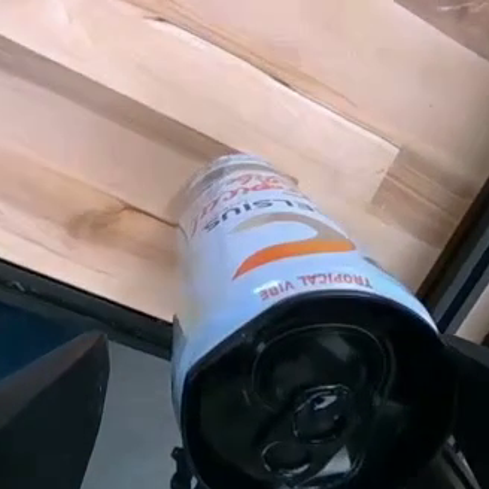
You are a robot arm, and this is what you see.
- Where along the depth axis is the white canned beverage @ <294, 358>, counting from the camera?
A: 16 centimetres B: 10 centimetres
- B: 10 centimetres
